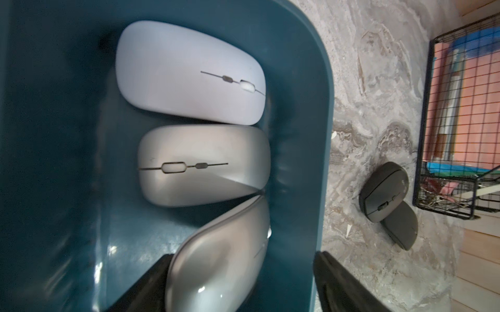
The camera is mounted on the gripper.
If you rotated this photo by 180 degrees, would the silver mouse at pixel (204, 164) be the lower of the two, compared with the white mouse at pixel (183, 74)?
No

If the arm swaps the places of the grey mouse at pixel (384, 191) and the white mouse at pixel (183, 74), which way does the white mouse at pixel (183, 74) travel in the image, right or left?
Right

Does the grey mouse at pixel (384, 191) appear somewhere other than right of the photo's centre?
No

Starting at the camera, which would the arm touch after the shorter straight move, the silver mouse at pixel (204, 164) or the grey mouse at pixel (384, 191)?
The silver mouse

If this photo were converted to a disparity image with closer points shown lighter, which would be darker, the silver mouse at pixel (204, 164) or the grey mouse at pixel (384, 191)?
The grey mouse

